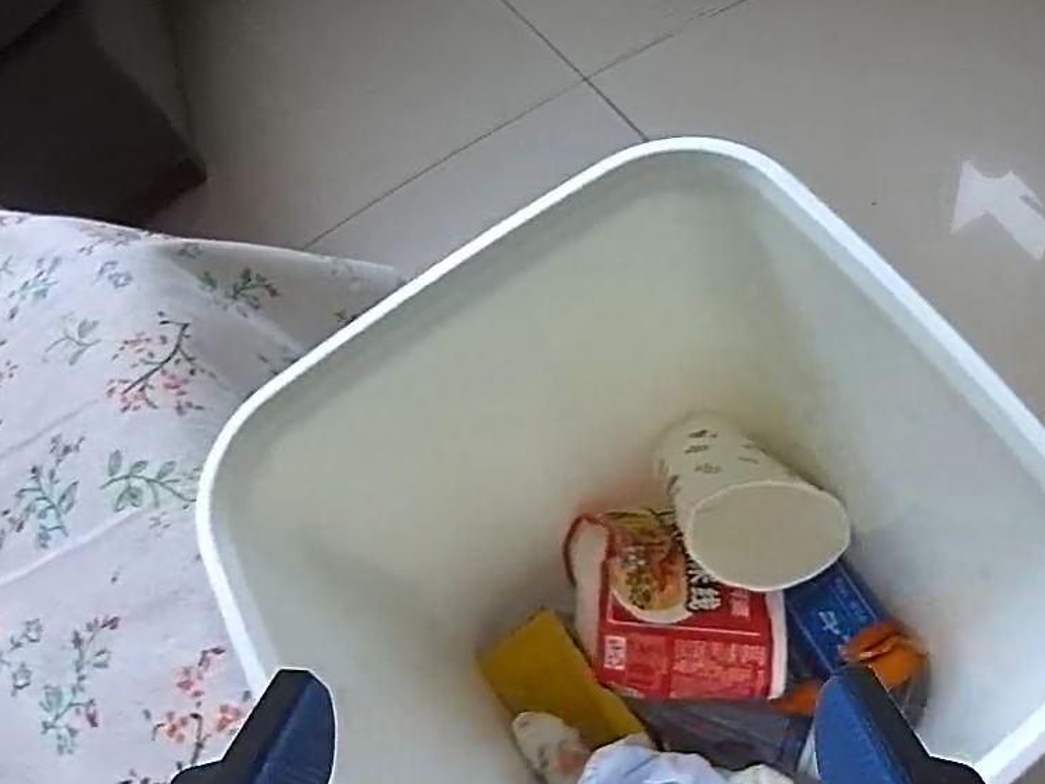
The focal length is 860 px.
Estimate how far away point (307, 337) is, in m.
0.42
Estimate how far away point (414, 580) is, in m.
0.37
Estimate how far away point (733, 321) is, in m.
0.33
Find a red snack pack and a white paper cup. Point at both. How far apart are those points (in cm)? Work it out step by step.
Red snack pack: pixel (659, 629), depth: about 37.6 cm
White paper cup: pixel (752, 523), depth: about 36.6 cm
Gap in the image plane: about 6.2 cm
Depth gap = 37.6 - 36.6 = 1.0 cm
Distance = sqrt(gap in the image plane^2 + depth gap^2) = sqrt(6.2^2 + 1.0^2) = 6.3 cm
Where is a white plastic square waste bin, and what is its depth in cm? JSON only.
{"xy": [389, 503], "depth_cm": 32.9}
